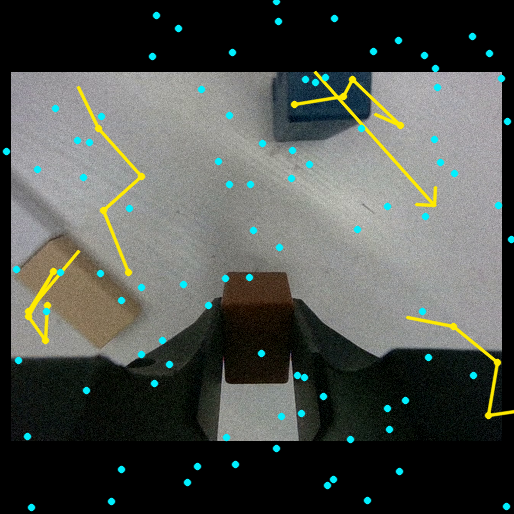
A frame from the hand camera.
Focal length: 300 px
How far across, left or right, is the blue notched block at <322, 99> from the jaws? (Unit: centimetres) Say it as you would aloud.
Right by two centimetres.
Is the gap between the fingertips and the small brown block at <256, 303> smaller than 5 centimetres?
Yep.
